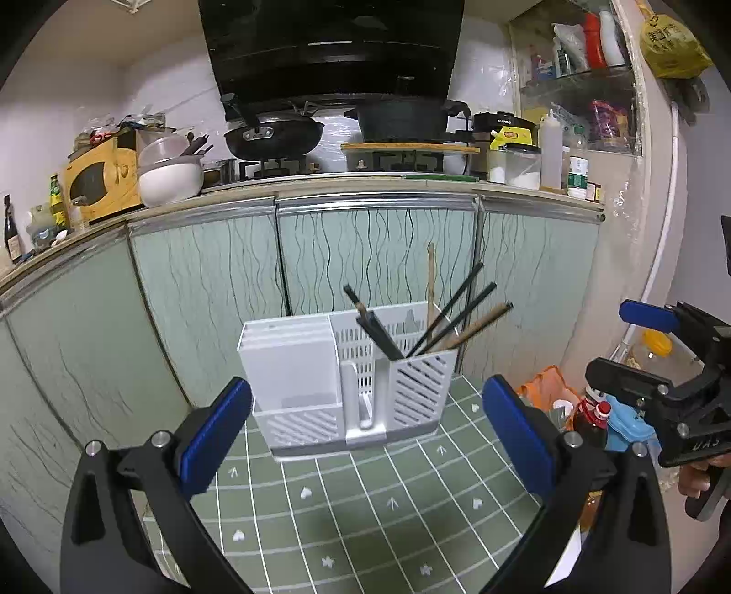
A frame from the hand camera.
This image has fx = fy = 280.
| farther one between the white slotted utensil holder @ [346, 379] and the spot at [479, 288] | the spot at [479, 288] |
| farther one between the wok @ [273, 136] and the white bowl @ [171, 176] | the wok |
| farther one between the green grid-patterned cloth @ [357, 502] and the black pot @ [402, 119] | the black pot |
